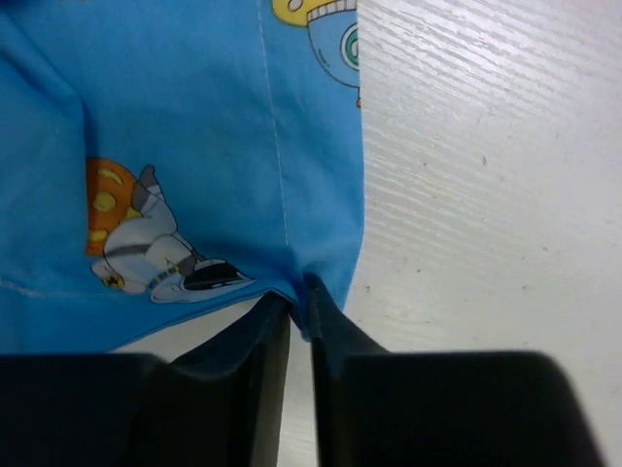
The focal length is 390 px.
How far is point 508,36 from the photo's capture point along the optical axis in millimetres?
121

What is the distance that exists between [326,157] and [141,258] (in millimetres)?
76

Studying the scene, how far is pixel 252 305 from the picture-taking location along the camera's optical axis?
0.501ft

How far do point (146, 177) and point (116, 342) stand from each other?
0.200 feet

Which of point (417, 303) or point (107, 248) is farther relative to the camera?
point (417, 303)

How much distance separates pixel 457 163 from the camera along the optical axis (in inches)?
5.35

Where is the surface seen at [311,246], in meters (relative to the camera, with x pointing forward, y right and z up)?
(0.140, 0.000, -0.004)

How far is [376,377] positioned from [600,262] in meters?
0.16

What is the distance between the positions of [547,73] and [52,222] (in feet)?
0.55

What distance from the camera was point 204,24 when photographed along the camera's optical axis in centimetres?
11.6

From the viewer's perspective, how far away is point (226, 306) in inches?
5.91

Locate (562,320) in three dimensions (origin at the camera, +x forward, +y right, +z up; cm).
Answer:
(16.0, 10.5, -3.6)

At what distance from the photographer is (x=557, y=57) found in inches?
4.89

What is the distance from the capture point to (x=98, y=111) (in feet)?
0.41

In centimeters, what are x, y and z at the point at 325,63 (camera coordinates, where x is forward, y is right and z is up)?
(12.1, 0.4, 5.4)

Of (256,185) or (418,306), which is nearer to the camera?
(256,185)

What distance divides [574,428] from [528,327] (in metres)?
0.15

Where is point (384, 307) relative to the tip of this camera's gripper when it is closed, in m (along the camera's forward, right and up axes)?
(0.007, 0.034, -0.010)

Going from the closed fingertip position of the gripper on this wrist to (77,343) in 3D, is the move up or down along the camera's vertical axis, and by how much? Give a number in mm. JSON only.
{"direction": "down", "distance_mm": 18}

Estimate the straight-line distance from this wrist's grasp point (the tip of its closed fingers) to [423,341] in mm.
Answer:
59

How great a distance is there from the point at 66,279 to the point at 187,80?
0.08 metres

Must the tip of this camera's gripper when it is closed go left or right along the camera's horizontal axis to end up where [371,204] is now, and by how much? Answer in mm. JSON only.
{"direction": "right", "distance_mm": 27}

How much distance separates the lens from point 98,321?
135 millimetres

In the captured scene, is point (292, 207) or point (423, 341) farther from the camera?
point (423, 341)

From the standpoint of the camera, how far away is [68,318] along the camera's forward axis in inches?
5.08
